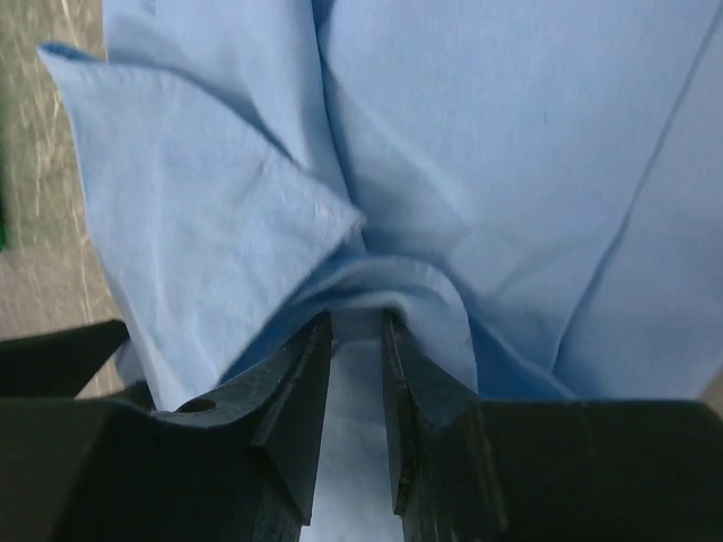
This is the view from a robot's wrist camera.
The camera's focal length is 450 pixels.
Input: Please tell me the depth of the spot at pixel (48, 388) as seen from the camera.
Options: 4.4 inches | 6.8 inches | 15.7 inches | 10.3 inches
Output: 10.3 inches
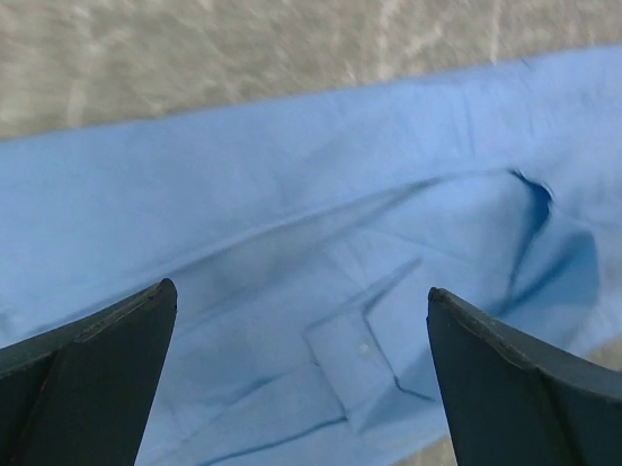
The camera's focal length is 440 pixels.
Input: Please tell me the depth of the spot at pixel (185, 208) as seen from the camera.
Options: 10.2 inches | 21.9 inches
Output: 10.2 inches
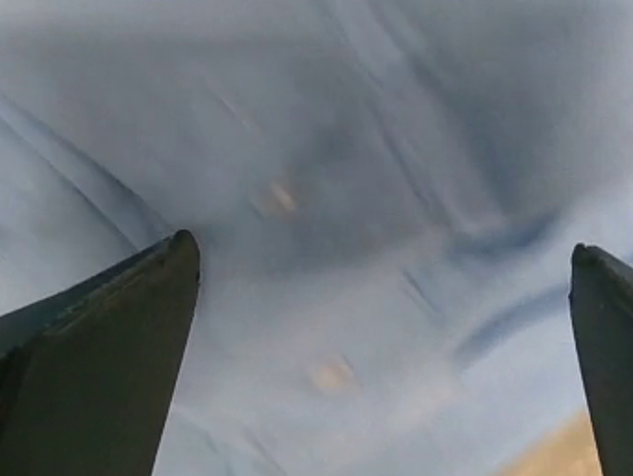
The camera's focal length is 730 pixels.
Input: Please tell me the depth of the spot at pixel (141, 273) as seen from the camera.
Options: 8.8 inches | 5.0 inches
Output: 5.0 inches
